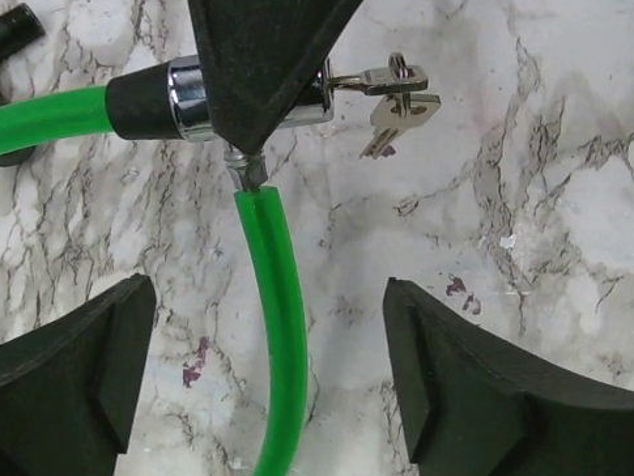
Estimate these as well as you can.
the spot at pixel x=178, y=239 camera depth:
0.27 m
sensor-to-spot at pixel x=633, y=96 distance:
0.27 m
estimated 3D distance, the spot at pixel x=204, y=385 to the spot at pixel x=447, y=55:
0.22 m
the spot at pixel x=447, y=55 range from camera:
0.28 m
depth at the spot at pixel x=547, y=185:
0.26 m
Euclidean distance the spot at pixel x=604, y=311 to the spot at pixel x=633, y=96:
0.11 m
the spot at pixel x=204, y=385 vs the spot at pixel x=15, y=365 depth delta:
0.17 m
camera depth of the spot at pixel x=604, y=311:
0.24 m
